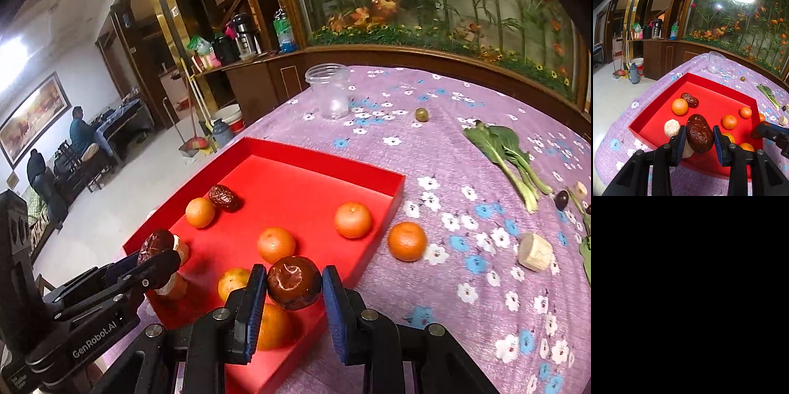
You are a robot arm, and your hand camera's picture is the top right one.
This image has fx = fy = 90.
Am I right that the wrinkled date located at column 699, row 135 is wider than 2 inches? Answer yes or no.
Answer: No
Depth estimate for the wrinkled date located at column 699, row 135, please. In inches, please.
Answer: Close to 3.9 inches.
